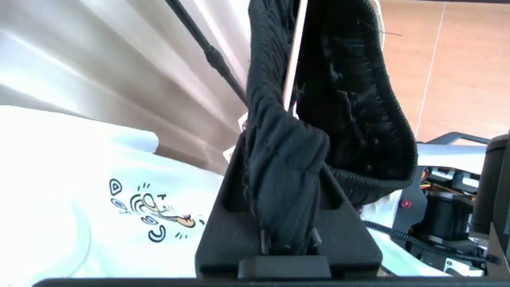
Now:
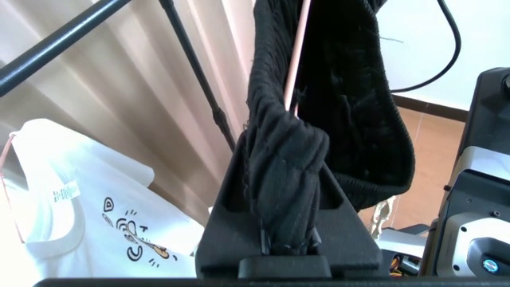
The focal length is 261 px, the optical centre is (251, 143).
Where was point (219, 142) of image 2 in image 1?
[219, 83]
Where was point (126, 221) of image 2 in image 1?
[140, 196]
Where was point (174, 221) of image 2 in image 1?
[192, 181]
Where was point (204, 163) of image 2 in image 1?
[208, 111]
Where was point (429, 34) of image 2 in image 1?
out of view
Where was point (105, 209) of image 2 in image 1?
[113, 192]
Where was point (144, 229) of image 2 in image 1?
[163, 197]
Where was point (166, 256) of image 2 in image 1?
[192, 224]
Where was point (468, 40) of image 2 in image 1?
out of view
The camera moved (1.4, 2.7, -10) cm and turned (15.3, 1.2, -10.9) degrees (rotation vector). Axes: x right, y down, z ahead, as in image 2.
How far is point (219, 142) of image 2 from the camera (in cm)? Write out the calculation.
Match in image 1: (219, 83)
Lens distortion: small
With the camera's turn undone = (219, 83) rotated by (-15.3, -1.2, 10.9) degrees = (219, 148)
Parallax in y = 148 - 142 = 6 px, too small to triangulate
Depth by eye: about 114.7 cm
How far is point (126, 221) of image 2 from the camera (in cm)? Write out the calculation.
Match in image 1: (140, 196)
Lens distortion: small
With the camera's turn undone = (140, 196) rotated by (-15.3, -1.2, 10.9) degrees = (108, 249)
Parallax in y = 249 - 221 = 28 px
Pixels from centre = 249 - 143 = 106 px
Depth = (focal length * move down - pixels from centre * move ahead) / parallax = (261 * 2.7 - 106 * (-10)) / 28 = (704.7 - (-1060)) / 28 = 1764.7 / 28 = 63.0 cm
